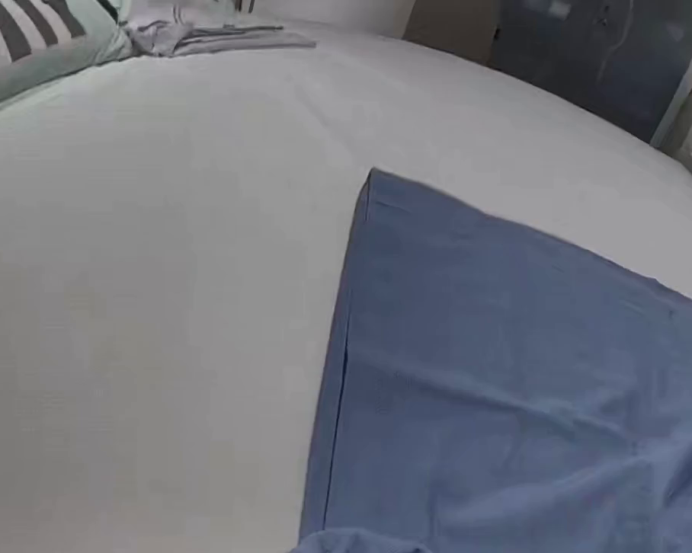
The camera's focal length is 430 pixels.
Of the point at column 502, row 438 and the point at column 591, row 333, the more distant from the viewpoint is the point at column 591, row 333.
Of the point at column 109, row 129 and the point at column 548, row 330, the shallower in depth is the point at column 548, row 330.
From the lens, the point at column 100, row 211 is about 24 cm away.
Between the point at column 21, row 551 and the point at column 609, row 184, the object deeper in the scene is the point at column 609, row 184.
